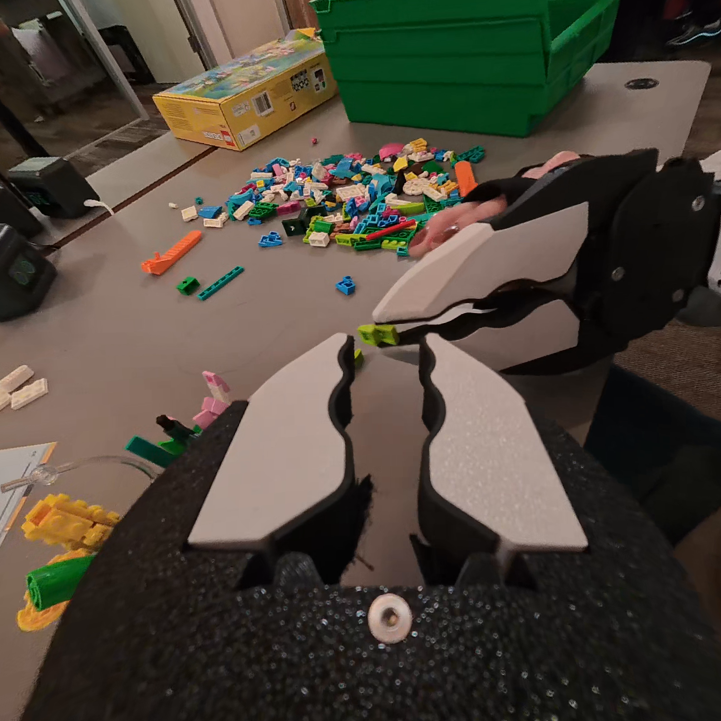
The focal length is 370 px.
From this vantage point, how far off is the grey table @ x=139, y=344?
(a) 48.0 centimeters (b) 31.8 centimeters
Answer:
b
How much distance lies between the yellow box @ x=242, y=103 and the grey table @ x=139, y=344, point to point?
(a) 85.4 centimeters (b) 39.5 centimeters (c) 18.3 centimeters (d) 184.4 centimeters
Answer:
b
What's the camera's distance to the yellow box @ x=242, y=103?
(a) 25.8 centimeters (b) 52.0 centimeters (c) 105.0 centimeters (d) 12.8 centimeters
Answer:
b
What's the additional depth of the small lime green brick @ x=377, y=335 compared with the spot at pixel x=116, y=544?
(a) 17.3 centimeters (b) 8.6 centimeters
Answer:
b
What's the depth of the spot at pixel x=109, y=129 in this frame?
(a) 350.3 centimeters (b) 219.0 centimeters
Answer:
a
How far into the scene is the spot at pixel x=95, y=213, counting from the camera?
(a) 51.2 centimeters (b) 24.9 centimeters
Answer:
a
